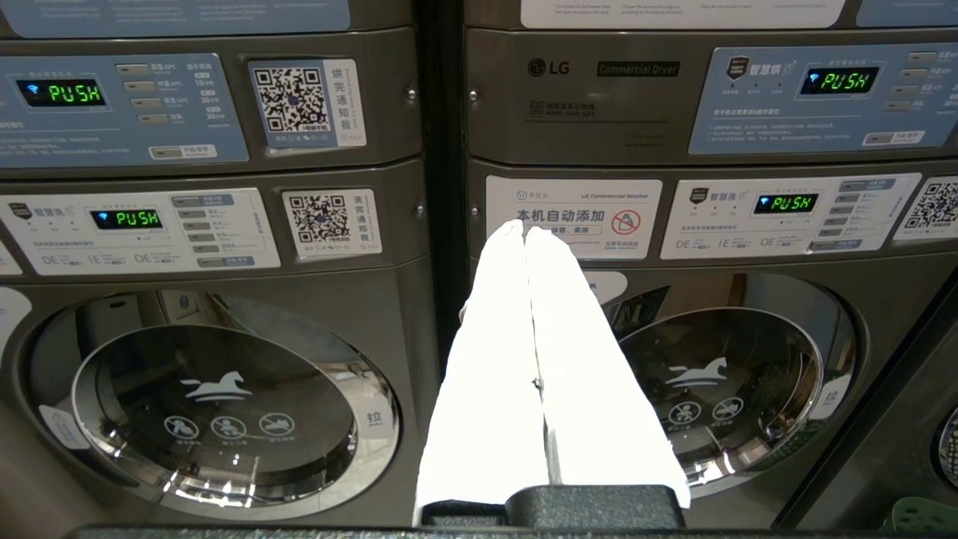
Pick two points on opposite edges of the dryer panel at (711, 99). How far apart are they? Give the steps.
Physical size: about 13.2 cm
Edge pixels: (711, 32), (711, 164)
Size in the image = 164 - 32 = 132 px
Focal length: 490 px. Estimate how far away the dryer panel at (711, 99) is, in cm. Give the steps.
Distance = focal length * physical size / size in the image = 490 * 13.2 / 132 = 49.0 cm
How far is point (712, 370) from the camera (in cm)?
75.7
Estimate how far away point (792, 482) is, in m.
0.976
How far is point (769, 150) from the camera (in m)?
0.515
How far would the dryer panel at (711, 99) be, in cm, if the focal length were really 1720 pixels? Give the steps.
Distance = focal length * physical size / size in the image = 1720 * 13.2 / 132 = 172.0 cm
